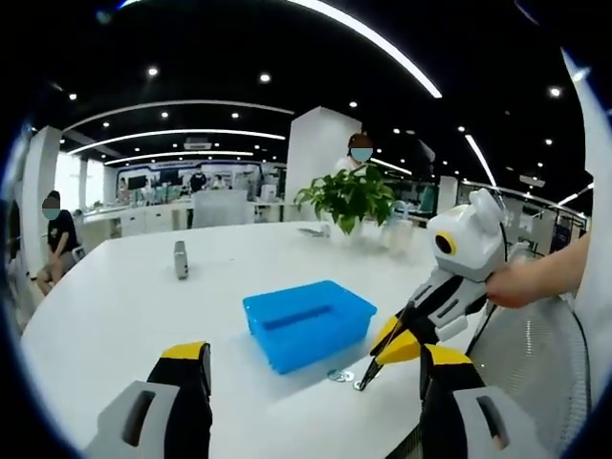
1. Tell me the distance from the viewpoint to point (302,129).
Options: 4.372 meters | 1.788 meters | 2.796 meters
2.796 meters
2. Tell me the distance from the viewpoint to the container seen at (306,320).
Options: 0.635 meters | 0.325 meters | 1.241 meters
0.325 meters
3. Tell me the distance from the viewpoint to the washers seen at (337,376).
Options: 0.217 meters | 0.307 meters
0.217 meters
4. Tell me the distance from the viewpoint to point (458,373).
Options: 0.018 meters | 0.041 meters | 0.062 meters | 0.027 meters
0.062 meters
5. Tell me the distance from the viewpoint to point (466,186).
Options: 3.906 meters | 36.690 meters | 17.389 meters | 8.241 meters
3.906 meters
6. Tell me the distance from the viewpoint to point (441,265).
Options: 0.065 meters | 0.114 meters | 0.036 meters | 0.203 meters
0.203 meters
